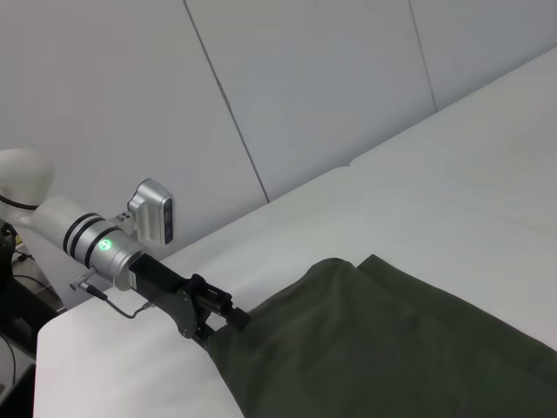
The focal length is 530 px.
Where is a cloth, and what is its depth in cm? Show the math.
Pixel: (366, 341)
Edge pixels: (212, 337), (527, 337)
Size in pixels = 527 − 212 = 315 px
Physical size ≈ 33.1 cm
Distance from the camera = focal length × physical size ÷ size in pixels = 530 × 33.1 ÷ 315 = 55.7 cm
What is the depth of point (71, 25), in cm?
78.7
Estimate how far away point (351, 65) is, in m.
0.957
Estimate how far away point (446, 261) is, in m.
0.583
